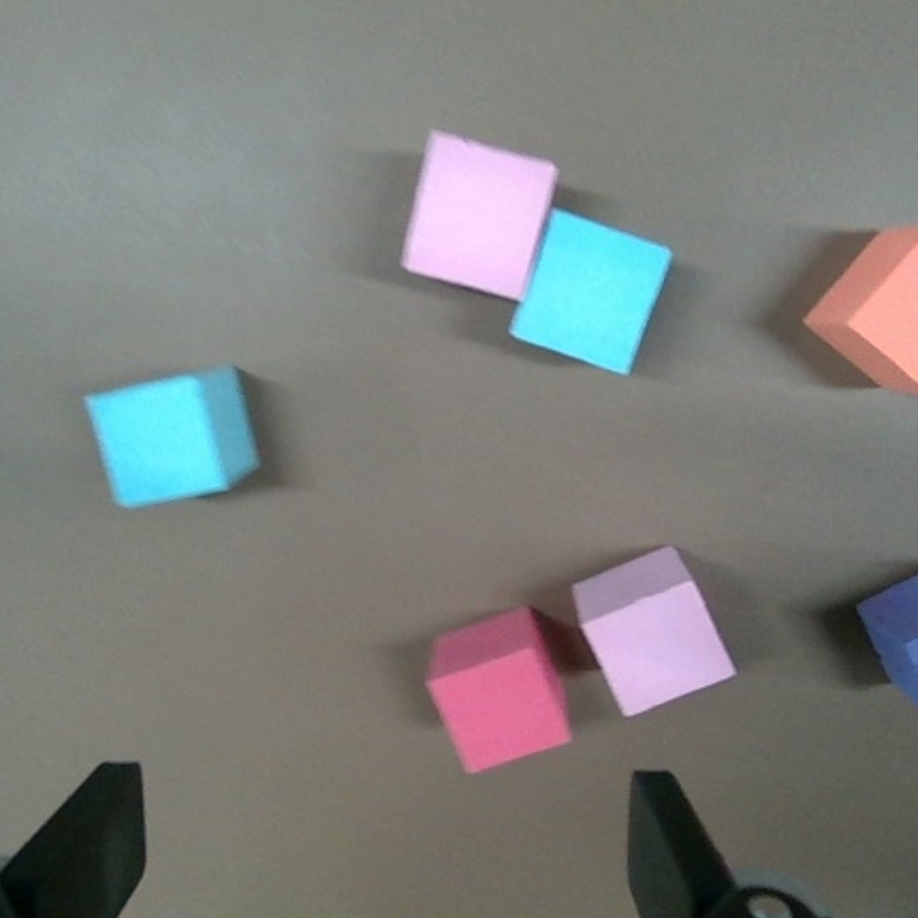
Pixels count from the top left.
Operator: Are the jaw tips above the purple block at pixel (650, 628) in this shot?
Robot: no
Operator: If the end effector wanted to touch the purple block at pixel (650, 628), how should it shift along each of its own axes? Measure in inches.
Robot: 4.7 inches right, then 1.1 inches down, then 10.4 inches forward
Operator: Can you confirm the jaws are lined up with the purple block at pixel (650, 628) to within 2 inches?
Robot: no
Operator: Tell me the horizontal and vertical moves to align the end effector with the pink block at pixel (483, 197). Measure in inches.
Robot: 1.2 inches right, then 7.2 inches up
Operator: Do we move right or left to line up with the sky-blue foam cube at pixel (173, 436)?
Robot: left
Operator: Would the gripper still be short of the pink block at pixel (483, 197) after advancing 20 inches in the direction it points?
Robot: no
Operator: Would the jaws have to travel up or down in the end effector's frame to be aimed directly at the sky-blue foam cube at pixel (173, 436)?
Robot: up
